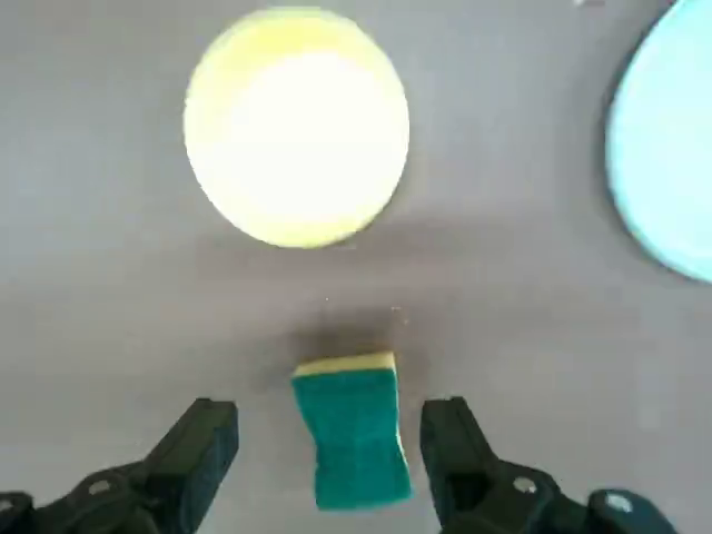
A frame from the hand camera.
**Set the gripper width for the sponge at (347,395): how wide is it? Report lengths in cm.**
5.2 cm

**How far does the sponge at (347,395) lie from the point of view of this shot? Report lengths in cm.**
26.1 cm

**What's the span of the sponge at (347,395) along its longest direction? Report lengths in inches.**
3.8 in

